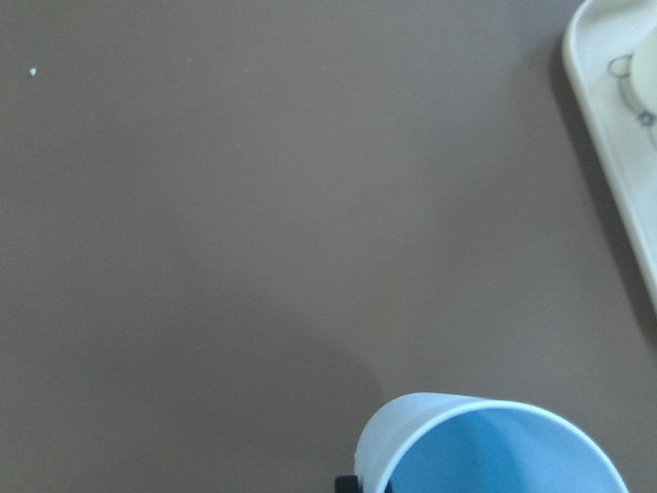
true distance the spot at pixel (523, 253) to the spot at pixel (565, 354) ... 5.9 cm
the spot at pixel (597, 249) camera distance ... 26.6 cm
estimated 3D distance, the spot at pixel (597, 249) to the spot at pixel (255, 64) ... 21.6 cm
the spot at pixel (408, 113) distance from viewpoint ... 26.6 cm
